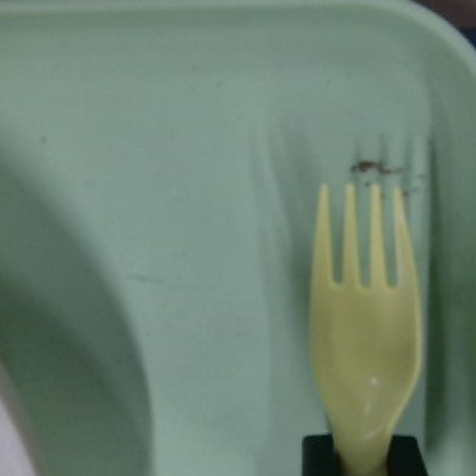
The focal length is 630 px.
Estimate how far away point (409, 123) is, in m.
0.144
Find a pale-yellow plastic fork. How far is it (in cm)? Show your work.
Location: (366, 323)
Endpoints: (317, 379), (416, 379)
Size in pixels = 416 - 317 = 99 px
True size: about 2.3 cm
Distance from the camera = focal length * true size / size in pixels = 630 * 2.3 / 99 = 14.6 cm
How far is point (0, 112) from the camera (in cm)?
14.3
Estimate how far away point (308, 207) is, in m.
0.149
